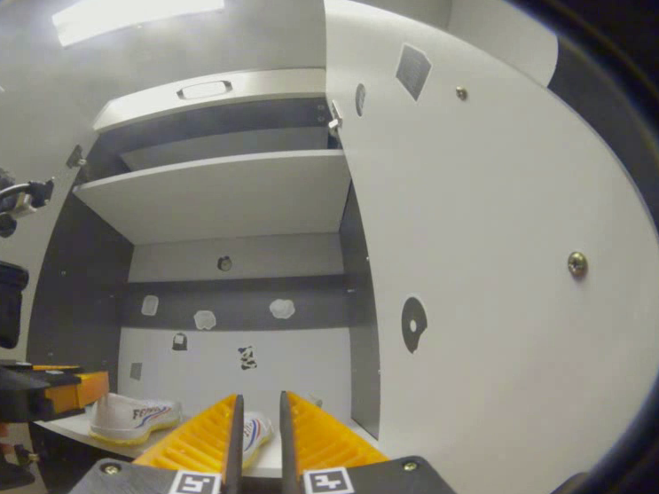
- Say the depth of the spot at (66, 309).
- The camera is 12.2 inches from the spot at (66, 309).
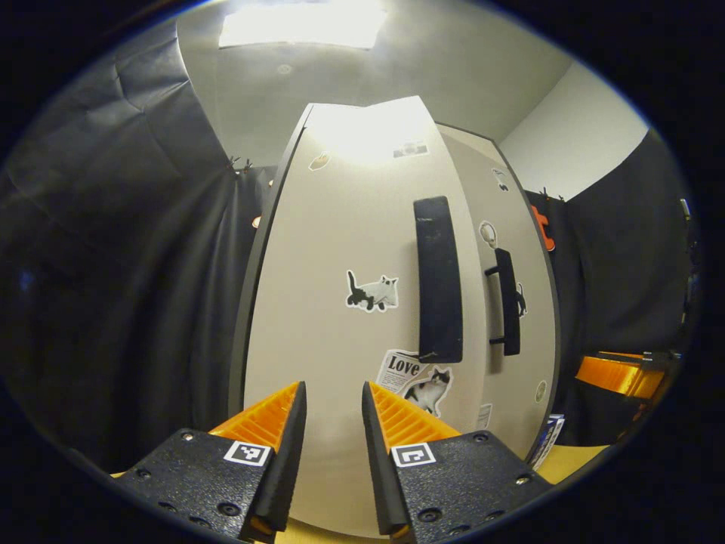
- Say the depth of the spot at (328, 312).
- The camera is 9.6 inches from the spot at (328, 312).
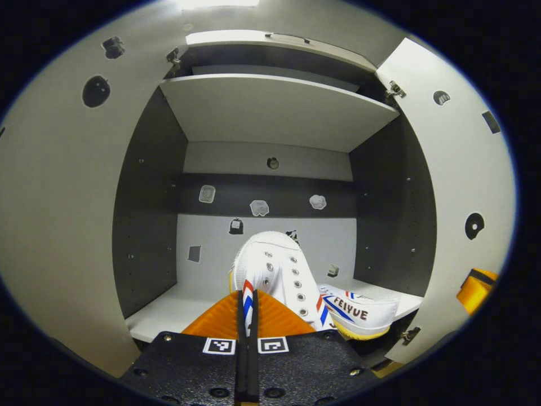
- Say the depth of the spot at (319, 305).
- The camera is 4.9 inches from the spot at (319, 305).
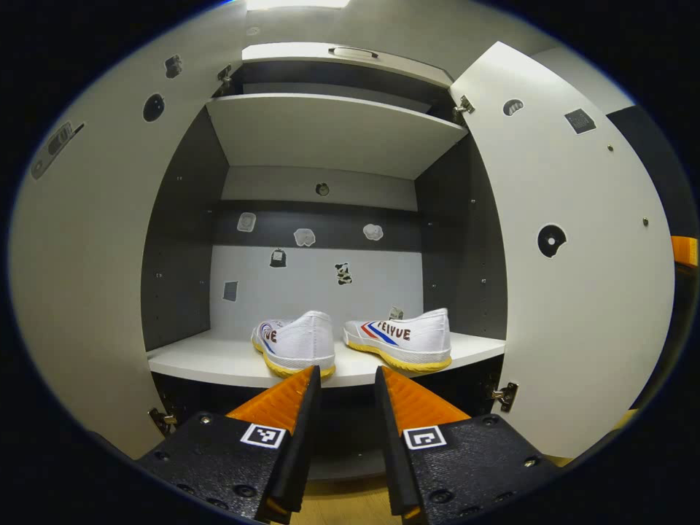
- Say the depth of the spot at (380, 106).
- The camera is 12.2 inches from the spot at (380, 106).
